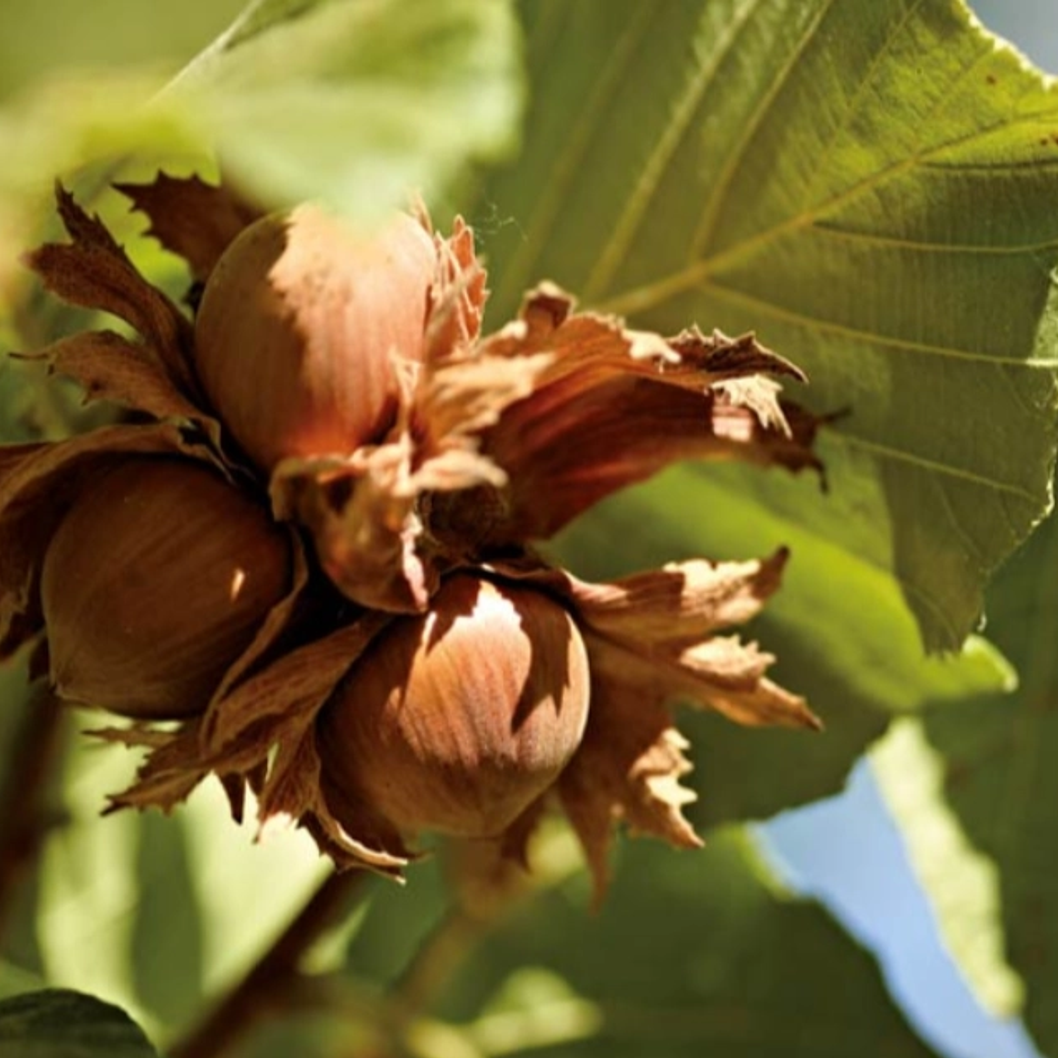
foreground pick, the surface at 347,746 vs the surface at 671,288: surface at 347,746
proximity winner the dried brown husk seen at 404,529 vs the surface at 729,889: dried brown husk seen at 404,529
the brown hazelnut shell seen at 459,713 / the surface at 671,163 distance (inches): 2.3
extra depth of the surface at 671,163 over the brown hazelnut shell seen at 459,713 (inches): 1.6
